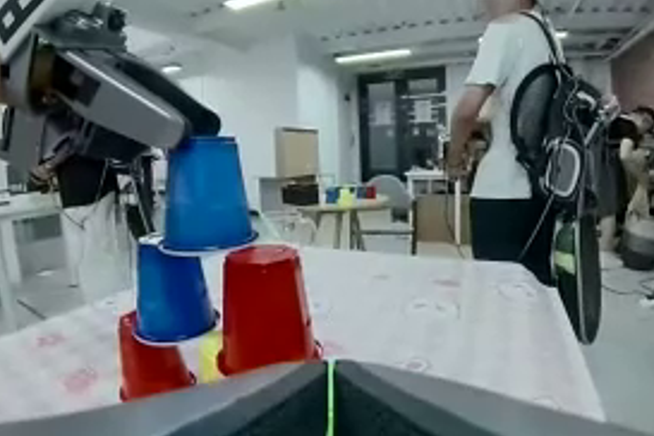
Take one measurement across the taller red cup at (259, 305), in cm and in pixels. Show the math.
Actual size ≈ 5.4 cm
Endpoints: (222, 313), (305, 297)
Apparent size = √((305 - 222)² + (313 - 297)²) = 85 px
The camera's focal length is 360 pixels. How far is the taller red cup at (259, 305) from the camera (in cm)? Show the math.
Depth = focal length × actual size / apparent size = 360 × 5.4 / 85 = 22.9 cm
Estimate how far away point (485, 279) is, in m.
0.576
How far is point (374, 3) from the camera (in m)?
4.257
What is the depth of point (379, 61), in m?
5.133
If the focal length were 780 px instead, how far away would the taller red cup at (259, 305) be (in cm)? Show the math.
Depth = focal length × actual size / apparent size = 780 × 5.4 / 85 = 49.6 cm
